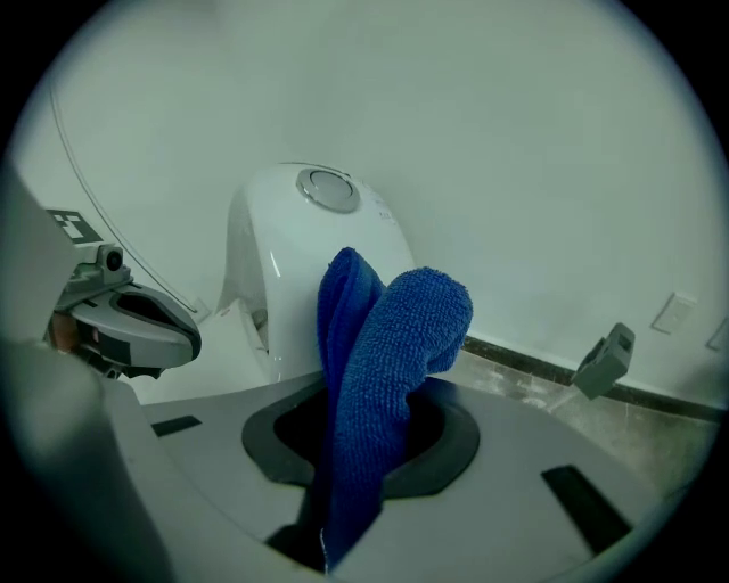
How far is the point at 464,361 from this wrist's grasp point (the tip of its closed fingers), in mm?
546

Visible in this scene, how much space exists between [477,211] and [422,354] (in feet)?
1.30

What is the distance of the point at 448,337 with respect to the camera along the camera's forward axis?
74 millimetres

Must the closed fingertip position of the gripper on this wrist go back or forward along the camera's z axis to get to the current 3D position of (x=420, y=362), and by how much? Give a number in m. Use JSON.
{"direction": "back", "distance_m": 0.037}

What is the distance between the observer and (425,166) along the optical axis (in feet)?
1.10

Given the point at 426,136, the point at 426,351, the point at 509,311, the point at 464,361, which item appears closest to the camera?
the point at 426,351

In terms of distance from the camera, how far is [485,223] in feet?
1.07

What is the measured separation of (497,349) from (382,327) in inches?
22.66

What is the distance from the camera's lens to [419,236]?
16.98 inches

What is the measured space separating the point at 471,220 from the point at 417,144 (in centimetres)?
21.2

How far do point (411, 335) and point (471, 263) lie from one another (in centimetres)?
41.1

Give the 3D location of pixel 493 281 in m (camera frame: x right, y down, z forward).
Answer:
(0.328, -0.017, 0.377)

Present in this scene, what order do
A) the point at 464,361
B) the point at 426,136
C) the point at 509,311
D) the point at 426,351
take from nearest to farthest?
the point at 426,351
the point at 426,136
the point at 509,311
the point at 464,361

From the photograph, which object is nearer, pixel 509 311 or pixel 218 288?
pixel 509 311

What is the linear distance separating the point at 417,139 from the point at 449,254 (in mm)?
287

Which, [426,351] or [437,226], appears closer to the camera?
[426,351]

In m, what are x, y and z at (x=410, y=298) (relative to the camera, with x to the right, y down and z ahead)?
(0.022, 0.005, 0.079)

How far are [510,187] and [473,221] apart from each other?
112mm

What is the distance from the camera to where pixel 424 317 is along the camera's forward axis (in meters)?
0.07

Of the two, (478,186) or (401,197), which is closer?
(478,186)

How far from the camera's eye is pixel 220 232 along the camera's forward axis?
581 mm

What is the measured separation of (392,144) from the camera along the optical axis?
0.34m

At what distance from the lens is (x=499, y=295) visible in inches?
15.13

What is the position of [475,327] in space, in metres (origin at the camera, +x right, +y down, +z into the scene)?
(0.337, 0.117, 0.463)

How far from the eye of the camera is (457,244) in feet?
1.27

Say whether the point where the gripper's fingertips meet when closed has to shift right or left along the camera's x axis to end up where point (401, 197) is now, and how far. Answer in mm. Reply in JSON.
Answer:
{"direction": "right", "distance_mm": 101}

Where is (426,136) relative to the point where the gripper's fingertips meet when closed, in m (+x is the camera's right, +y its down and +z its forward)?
(0.144, -0.388, 0.186)
